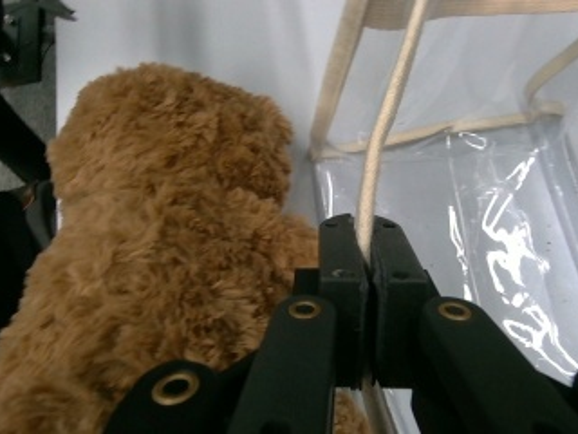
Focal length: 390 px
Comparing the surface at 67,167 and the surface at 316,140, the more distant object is the surface at 316,140.
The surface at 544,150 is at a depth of 287 millimeters.
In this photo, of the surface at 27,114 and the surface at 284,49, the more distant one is the surface at 27,114.
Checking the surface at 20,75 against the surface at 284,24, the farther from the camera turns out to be the surface at 20,75.
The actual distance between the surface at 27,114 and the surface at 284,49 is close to 1173 millimeters.
